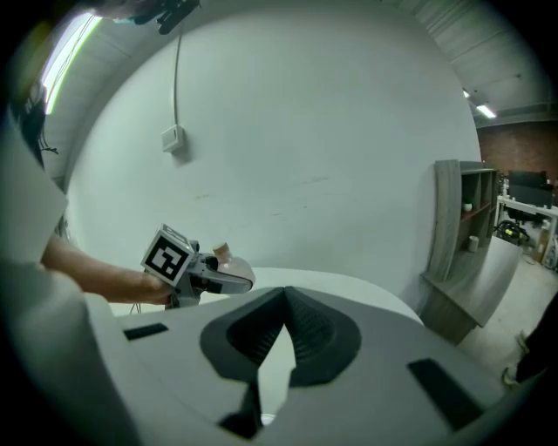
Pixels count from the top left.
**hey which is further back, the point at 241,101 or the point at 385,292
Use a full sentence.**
Of the point at 241,101 and the point at 385,292, the more distant from the viewpoint is the point at 241,101.

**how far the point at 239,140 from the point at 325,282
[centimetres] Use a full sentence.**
The point at 239,140 and the point at 325,282 are 55.1 centimeters apart.

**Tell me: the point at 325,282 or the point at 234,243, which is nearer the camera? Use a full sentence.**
Of the point at 325,282 and the point at 234,243, nearest the camera position is the point at 325,282.

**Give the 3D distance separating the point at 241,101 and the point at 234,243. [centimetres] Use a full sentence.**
The distance from the point at 241,101 to the point at 234,243 is 55.5 centimeters.

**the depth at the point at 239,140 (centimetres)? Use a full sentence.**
From where the picture was taken, the point at 239,140 is about 41.7 centimeters away.

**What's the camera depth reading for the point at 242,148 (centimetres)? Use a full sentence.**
The distance from the camera to the point at 242,148 is 42.4 centimeters.

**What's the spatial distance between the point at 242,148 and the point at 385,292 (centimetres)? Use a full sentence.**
The straight-line distance between the point at 242,148 and the point at 385,292 is 61.5 centimeters.

